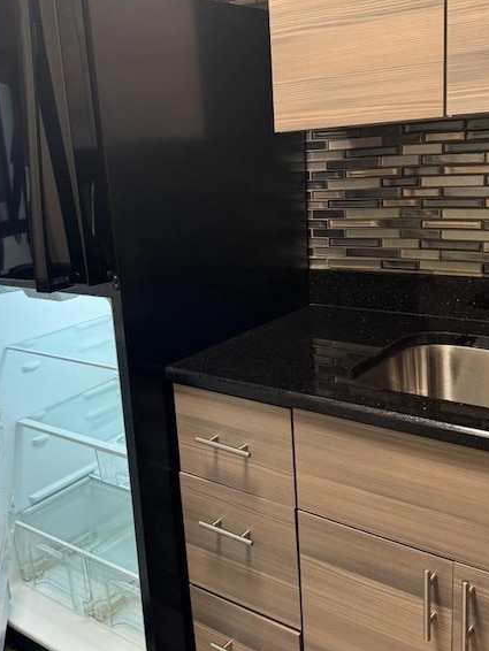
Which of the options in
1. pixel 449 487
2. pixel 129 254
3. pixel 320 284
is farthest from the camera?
pixel 320 284

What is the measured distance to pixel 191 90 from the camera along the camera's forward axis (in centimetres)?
141

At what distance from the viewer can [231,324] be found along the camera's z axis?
1582 mm

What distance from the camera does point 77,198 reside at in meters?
1.28

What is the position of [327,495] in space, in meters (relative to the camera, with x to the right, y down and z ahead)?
(0.15, 0.31, 1.26)

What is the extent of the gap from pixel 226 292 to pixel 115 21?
61 cm

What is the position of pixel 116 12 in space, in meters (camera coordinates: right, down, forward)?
(-0.23, -0.58, 1.25)

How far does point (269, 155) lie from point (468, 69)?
56 cm

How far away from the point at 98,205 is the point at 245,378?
1.41ft

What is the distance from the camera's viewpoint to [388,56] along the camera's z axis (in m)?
1.26

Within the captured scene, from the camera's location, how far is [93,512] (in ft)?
6.52

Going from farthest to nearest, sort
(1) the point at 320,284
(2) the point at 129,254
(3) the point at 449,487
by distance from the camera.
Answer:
(1) the point at 320,284
(2) the point at 129,254
(3) the point at 449,487

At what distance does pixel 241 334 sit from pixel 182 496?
15.3 inches

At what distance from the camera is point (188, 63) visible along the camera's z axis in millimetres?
1399

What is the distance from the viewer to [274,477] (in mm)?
1326

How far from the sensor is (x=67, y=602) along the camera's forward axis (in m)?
1.93

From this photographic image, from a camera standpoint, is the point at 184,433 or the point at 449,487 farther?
the point at 184,433

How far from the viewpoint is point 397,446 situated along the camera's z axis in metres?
1.14

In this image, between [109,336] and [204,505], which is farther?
[109,336]

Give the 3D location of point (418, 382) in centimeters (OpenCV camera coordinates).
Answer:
(38, 12, 152)

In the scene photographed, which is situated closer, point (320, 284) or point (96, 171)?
point (96, 171)

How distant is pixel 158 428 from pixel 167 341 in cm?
19

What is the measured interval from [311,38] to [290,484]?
33.6 inches
